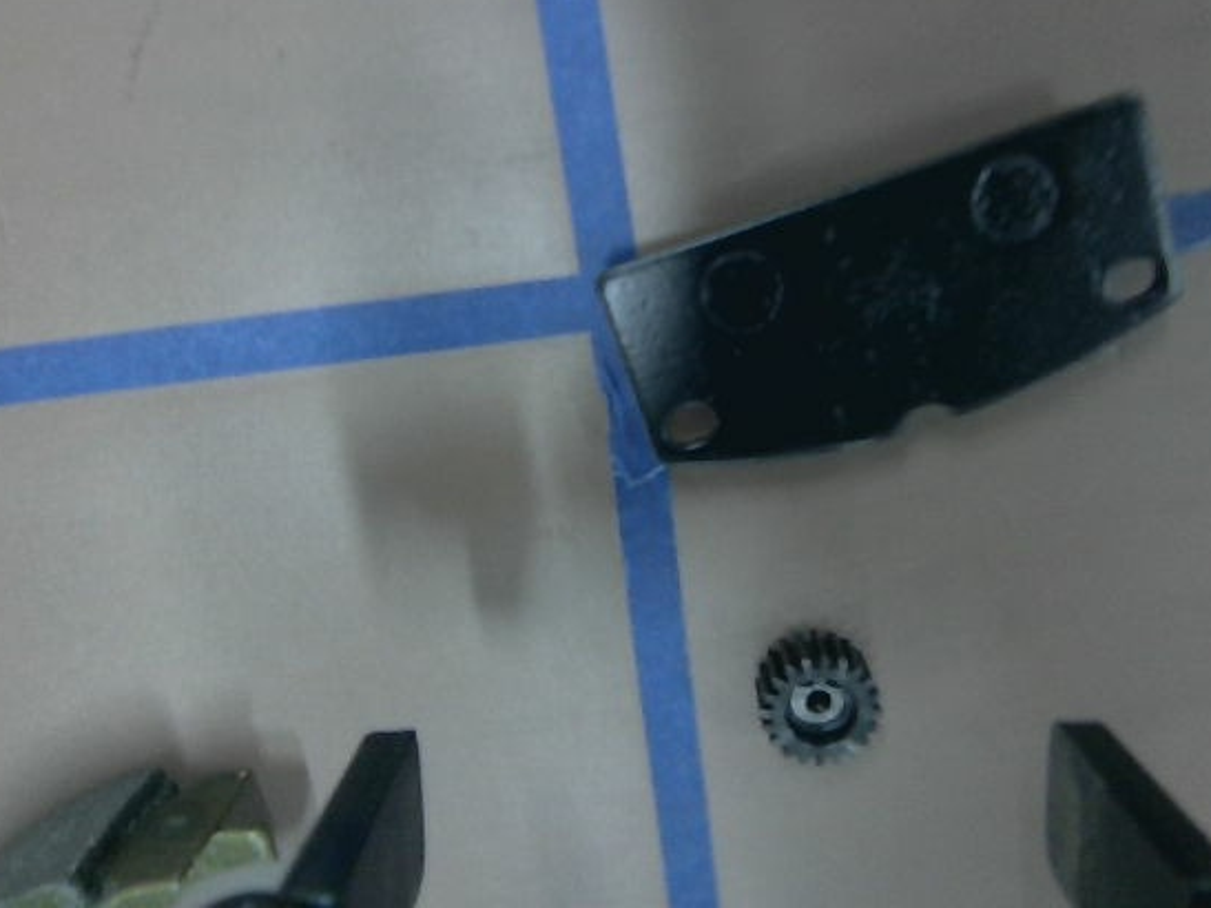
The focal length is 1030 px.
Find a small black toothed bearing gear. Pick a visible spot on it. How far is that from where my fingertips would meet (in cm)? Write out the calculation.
Where the fingertips would meet: at (727, 748), depth ≈ 16.0 cm
Small black toothed bearing gear: at (815, 692), depth ≈ 18.6 cm
Ahead = object depth − fingertip depth = 18.6 − 16.0 = 2.6 cm
Right of the fingertips ≈ 1.8 cm
Down from the fingertips ≈ -0.1 cm
Total distance = √(ahead² + right² + down²) = √(2.6² + 1.8² + (-0.1)²) = 3.2 cm
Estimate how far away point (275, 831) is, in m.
0.200
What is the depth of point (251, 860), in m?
0.181
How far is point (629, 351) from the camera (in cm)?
16.7
